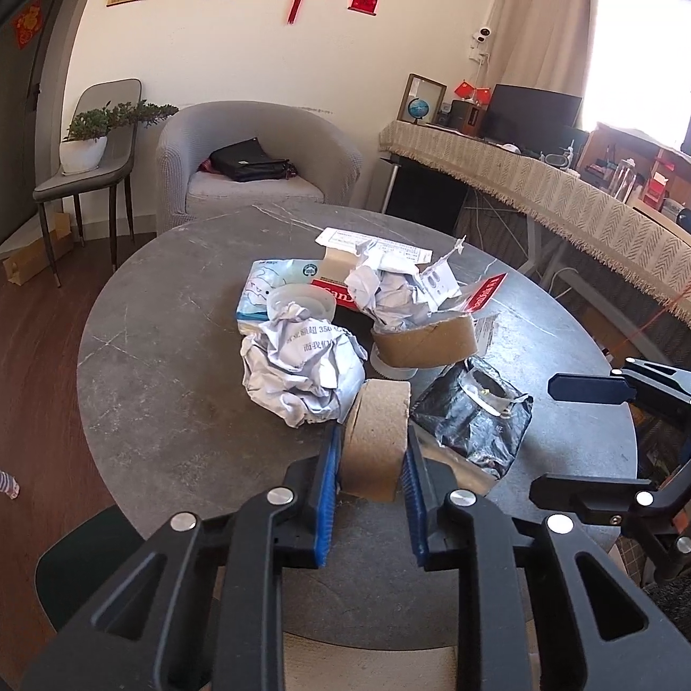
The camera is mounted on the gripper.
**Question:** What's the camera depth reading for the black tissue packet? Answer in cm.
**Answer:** 15.4

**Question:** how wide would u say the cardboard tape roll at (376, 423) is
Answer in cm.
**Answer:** 2.1

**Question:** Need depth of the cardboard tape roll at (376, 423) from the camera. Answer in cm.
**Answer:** 11.1

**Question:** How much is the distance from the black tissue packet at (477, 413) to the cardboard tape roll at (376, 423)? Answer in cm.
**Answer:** 6.7

